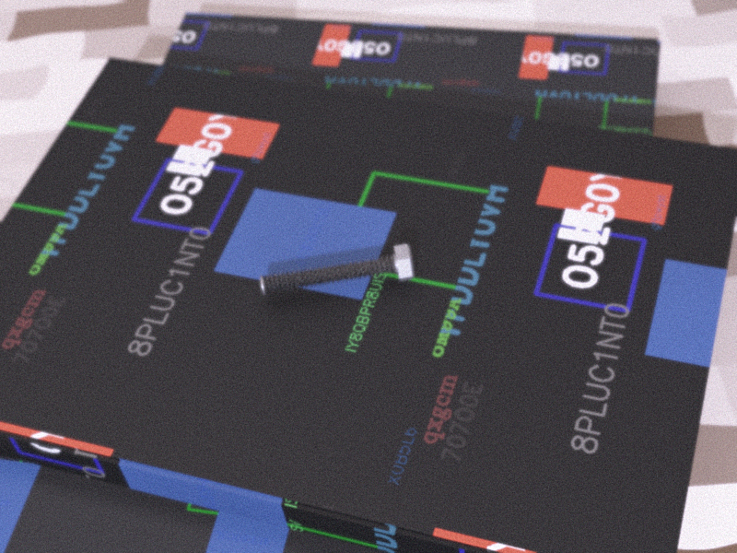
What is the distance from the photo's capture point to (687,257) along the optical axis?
0.283 metres

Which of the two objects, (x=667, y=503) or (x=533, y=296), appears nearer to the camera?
(x=667, y=503)

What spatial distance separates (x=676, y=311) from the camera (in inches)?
10.76

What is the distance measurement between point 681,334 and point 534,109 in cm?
9.2

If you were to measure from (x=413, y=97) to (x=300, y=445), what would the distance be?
0.406 feet

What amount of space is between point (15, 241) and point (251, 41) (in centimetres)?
10.2

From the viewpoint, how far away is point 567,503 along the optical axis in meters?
0.246

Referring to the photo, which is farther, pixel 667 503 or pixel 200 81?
pixel 200 81

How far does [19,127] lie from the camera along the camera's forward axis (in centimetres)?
36.9

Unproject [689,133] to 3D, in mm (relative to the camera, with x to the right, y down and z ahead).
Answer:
(90, -40, 340)

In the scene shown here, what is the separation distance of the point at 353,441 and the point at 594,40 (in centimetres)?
15.5

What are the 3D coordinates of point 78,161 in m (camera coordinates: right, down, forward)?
(-0.078, -0.031, 0.324)

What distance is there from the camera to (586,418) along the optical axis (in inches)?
10.15

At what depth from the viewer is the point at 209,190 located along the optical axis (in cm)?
31.2

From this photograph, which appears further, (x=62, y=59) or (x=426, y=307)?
(x=62, y=59)

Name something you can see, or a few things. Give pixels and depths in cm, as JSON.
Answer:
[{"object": "bolt", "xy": [343, 272], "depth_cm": 28.4}]

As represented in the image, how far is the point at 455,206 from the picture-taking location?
0.984ft

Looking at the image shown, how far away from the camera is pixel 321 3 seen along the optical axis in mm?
393
